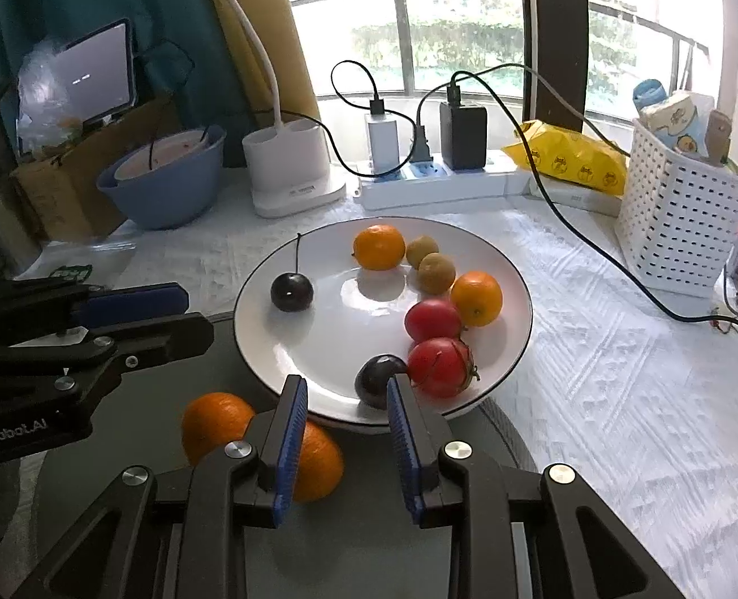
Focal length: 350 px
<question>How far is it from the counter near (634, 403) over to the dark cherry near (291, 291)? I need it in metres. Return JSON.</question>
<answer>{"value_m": 0.227}</answer>
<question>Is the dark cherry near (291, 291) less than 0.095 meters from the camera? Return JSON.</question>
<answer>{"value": false}</answer>
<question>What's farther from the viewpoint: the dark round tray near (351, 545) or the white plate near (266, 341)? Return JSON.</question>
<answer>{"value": "white plate"}</answer>
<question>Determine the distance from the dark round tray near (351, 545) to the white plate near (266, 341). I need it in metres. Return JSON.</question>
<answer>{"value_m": 0.125}</answer>
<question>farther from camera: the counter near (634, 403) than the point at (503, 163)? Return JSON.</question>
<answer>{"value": false}</answer>
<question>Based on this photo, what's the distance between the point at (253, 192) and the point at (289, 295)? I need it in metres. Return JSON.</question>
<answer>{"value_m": 0.208}</answer>
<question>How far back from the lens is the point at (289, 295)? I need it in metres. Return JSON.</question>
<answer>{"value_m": 0.216}</answer>
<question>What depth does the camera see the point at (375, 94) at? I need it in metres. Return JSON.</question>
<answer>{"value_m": 0.308}</answer>
